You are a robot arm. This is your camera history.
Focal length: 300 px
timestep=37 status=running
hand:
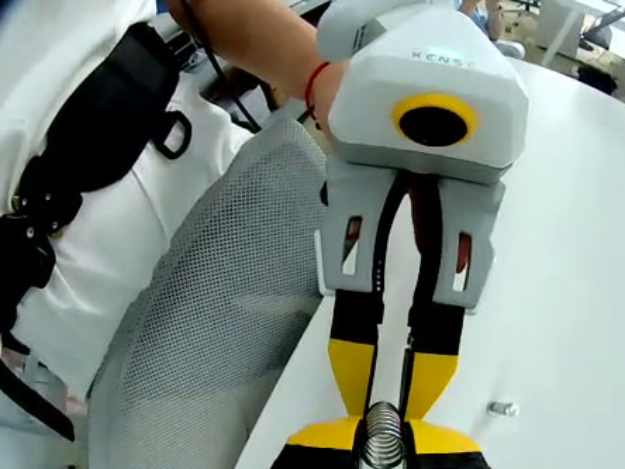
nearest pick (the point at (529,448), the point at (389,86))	point at (389,86)
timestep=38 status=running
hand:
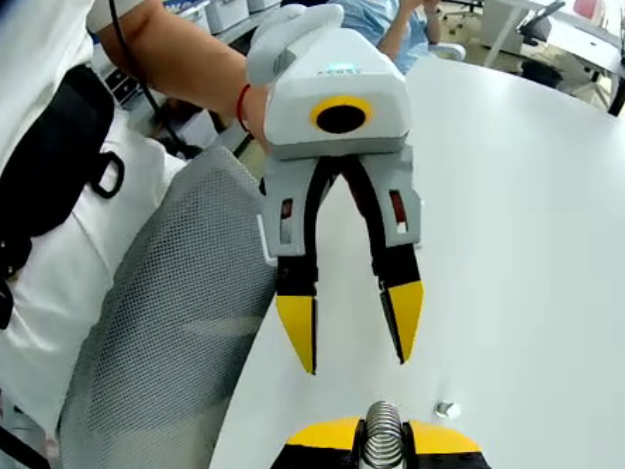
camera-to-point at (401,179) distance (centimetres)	16.4
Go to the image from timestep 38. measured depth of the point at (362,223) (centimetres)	35.2
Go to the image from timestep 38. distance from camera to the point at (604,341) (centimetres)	19.4
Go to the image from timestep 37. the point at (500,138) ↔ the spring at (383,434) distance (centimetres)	11.2
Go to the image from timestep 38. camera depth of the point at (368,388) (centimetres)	25.2
